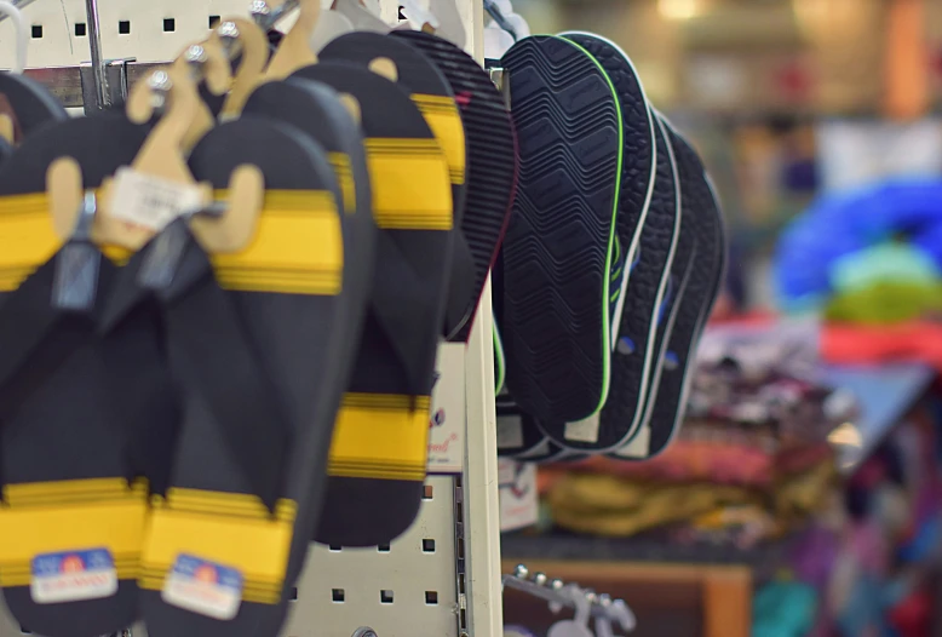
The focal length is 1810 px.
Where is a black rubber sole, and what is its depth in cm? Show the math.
Position in the image: (558, 229)
Edge pixels: (555, 418), (562, 40)
Size in the image = √((562 - 555)² + (418 - 40)²) = 378 px
Real size ≈ 27.2 cm
Distance = focal length · real size / size in the image = 1810 · 27.2 / 378 = 130.2 cm
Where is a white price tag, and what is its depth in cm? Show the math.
Position in the image: (448, 411)
Edge pixels: (444, 472), (452, 343)
Size in the image = √((452 - 444)² + (472 - 343)²) = 129 px
Real size ≈ 9.2 cm
Distance = focal length · real size / size in the image = 1810 · 9.2 / 129 = 129.1 cm
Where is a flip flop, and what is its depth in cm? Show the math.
Position in the image: (344, 159)
Edge pixels: (300, 569), (319, 82)
Size in the image = √((319 - 300)² + (569 - 82)²) = 487 px
Real size ≈ 24.6 cm
Distance = focal length · real size / size in the image = 1810 · 24.6 / 487 = 91.4 cm
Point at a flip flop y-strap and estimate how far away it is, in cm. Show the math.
Position in the image: (218, 356)
Edge pixels: (162, 233), (274, 509)
Size in the image = √((274 - 162)² + (509 - 233)²) = 298 px
Real size ≈ 15.1 cm
Distance = focal length · real size / size in the image = 1810 · 15.1 / 298 = 91.7 cm
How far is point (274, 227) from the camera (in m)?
0.905
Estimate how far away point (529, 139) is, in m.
1.307
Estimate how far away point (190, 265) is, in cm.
91.5
